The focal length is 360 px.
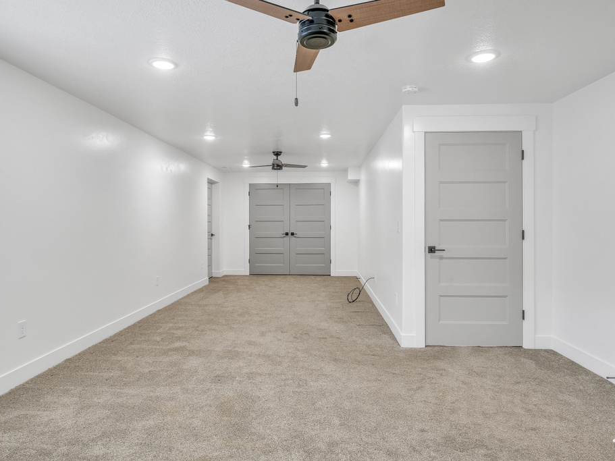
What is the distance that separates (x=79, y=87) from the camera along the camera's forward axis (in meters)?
3.02

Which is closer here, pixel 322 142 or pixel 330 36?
pixel 330 36

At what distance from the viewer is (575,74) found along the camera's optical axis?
286 cm

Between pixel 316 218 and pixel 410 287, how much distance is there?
480 cm

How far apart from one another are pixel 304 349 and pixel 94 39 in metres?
3.00

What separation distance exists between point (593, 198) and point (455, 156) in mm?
1165

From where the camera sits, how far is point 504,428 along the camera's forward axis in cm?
219

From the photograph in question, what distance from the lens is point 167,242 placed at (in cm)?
524

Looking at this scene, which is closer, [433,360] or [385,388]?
[385,388]

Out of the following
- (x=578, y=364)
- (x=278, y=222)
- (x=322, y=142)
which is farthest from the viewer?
(x=278, y=222)

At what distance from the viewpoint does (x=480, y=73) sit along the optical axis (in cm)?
281

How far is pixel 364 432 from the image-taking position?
2116 millimetres

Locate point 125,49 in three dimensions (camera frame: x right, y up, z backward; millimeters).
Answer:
(-1200, 1189, -2323)

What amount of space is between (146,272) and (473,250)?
12.9ft

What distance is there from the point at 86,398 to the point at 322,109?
10.5 feet

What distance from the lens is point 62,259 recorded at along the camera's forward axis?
311 cm

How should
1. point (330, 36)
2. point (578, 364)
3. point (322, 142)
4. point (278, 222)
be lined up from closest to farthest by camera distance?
point (330, 36) < point (578, 364) < point (322, 142) < point (278, 222)

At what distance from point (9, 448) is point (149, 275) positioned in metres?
2.94

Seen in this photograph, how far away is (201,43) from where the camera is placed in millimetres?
2260

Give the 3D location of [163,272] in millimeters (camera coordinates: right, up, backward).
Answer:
(-2098, -610, -5162)

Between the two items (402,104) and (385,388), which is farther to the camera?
(402,104)

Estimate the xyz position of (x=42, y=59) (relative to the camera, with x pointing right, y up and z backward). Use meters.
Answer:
(-1.88, 1.21, -2.48)

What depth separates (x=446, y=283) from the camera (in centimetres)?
363
